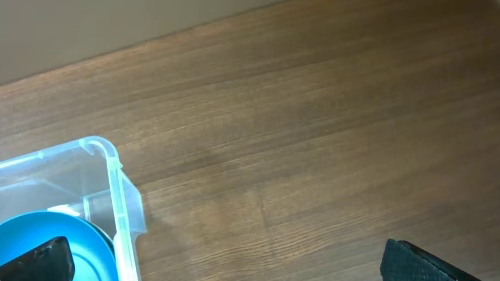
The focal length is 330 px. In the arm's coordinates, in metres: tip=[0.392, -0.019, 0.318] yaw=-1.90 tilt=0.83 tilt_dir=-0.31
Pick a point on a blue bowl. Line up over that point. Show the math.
Blue bowl: pixel (25, 231)
Going straight down, the gripper lands at: (240, 266)
Error right in the image: about -0.247 m
Error up in the image: about 0.034 m
Image right, in the arm's axes = (cos(yaw), sin(yaw)) = (cos(-1.90), sin(-1.90)) = (-0.323, -0.946)
Image up, in the arm's axes = (-sin(yaw), cos(yaw)) = (0.946, -0.323)
Move = error right * image right + error up * image up = -0.247 * (-0.323, -0.946) + 0.034 * (0.946, -0.323) = (0.112, 0.223) m
Target = tip + move = (0.392, -0.019) + (0.112, 0.223) = (0.504, 0.204) m
Length of the move = sqrt(0.112^2 + 0.223^2) = 0.250 m
Already lined up (within 0.02 m)? 0.250 >= 0.02, so no
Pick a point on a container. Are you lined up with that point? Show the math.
Container: pixel (68, 179)
Going straight down, the gripper lands at: (240, 266)
Error right in the image: about -0.198 m
Error up in the image: about 0.090 m
Image right, in the arm's axes = (cos(yaw), sin(yaw)) = (cos(-1.90), sin(-1.90)) = (-0.323, -0.946)
Image up, in the arm's axes = (-sin(yaw), cos(yaw)) = (0.946, -0.323)
Move = error right * image right + error up * image up = -0.198 * (-0.323, -0.946) + 0.090 * (0.946, -0.323) = (0.149, 0.158) m
Target = tip + move = (0.392, -0.019) + (0.149, 0.158) = (0.541, 0.139) m
Length of the move = sqrt(0.149^2 + 0.158^2) = 0.217 m
Lined up (within 0.02 m)? 0.217 >= 0.02, so no
